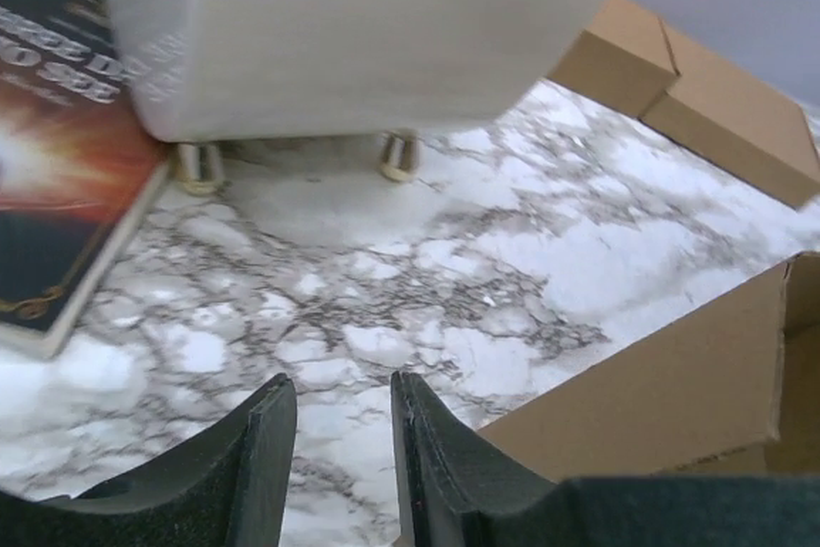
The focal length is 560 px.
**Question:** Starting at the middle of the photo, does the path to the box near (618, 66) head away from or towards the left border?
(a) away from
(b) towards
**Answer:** a

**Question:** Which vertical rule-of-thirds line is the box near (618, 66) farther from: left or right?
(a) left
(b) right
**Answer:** a

